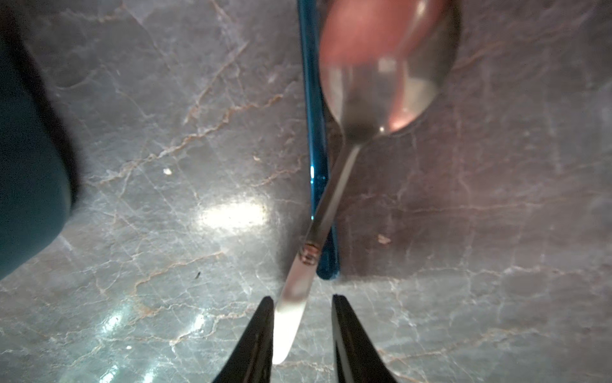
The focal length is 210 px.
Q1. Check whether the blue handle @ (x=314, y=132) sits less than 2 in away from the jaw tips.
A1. No.

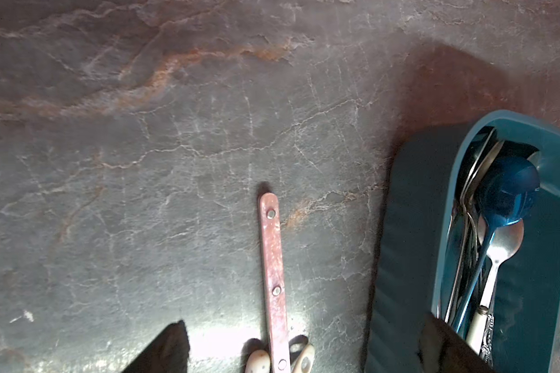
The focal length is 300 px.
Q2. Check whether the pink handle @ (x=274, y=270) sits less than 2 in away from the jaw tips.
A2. No.

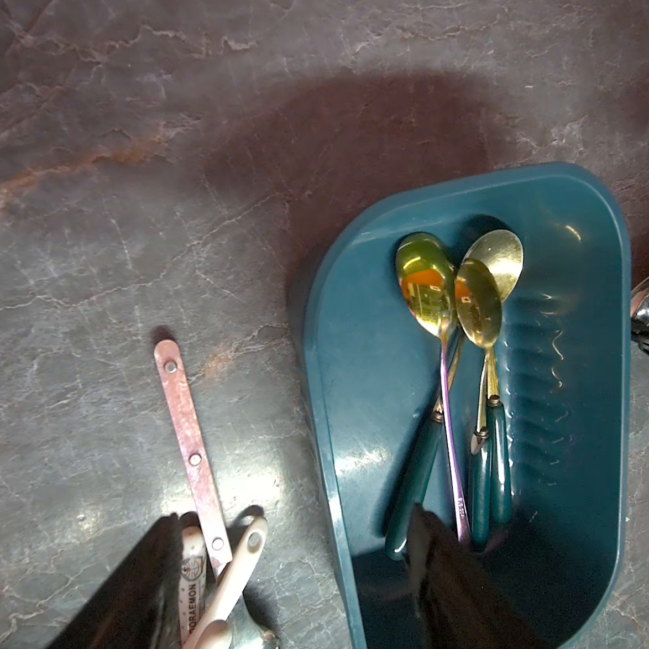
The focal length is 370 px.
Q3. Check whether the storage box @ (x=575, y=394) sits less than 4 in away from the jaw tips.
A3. No.

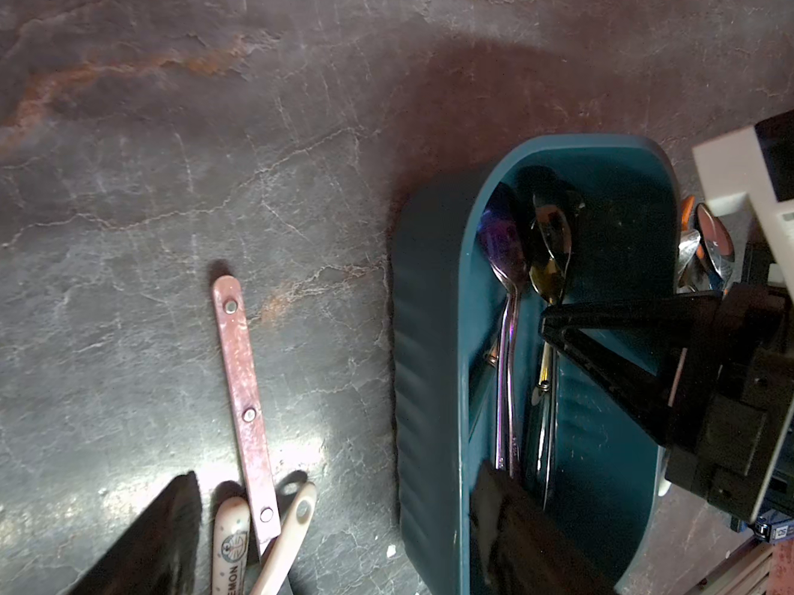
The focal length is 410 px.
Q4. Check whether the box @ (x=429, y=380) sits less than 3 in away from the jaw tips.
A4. No.

